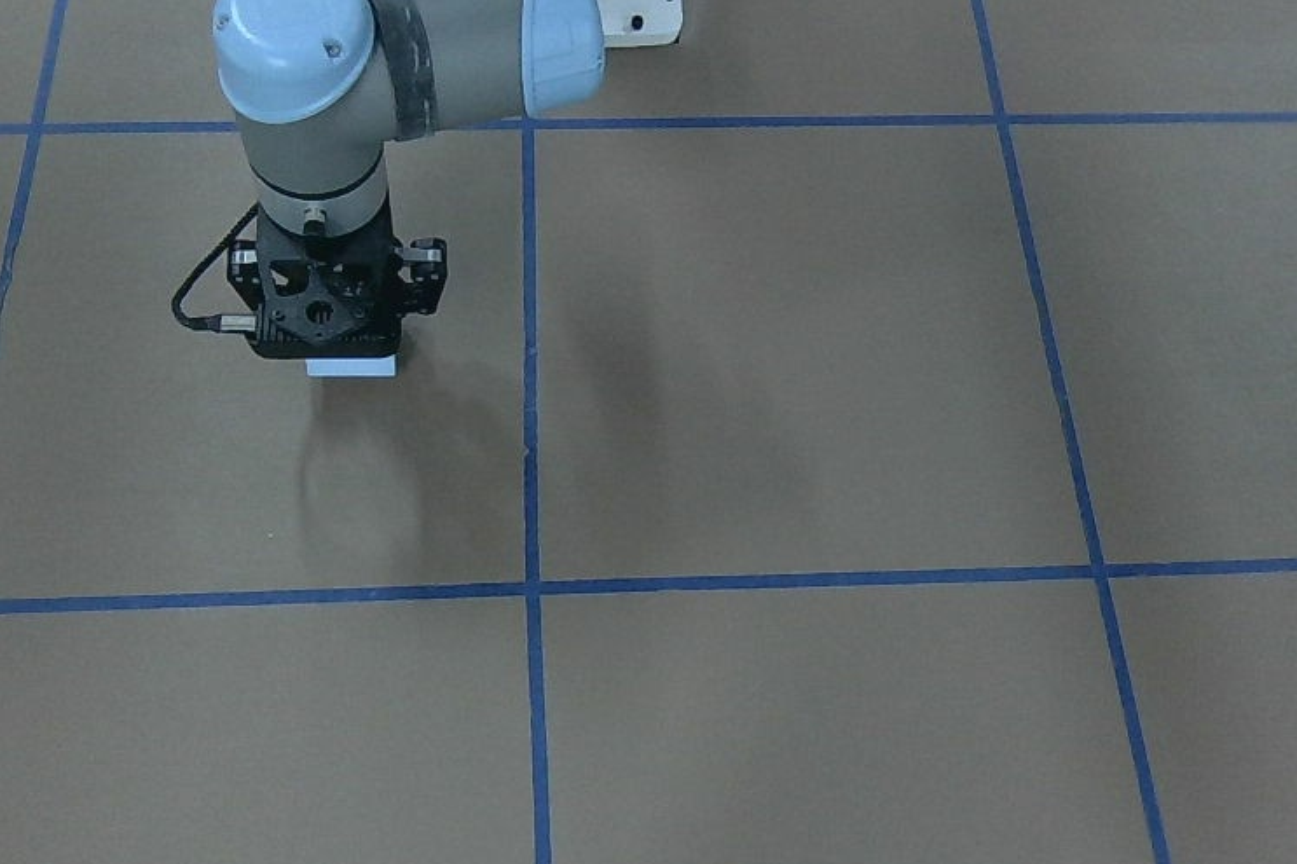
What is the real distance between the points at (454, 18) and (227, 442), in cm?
39.3
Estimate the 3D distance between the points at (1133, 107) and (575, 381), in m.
0.546
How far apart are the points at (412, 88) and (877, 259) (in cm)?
47.3
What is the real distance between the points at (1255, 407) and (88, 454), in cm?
87.0
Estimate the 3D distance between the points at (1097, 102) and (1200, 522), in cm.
38.3
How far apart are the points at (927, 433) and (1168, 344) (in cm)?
21.4
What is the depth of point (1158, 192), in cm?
100.4
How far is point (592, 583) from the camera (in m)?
0.837
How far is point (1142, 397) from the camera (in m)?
0.921
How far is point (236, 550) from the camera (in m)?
0.842
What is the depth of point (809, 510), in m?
0.870
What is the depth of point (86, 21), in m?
1.016
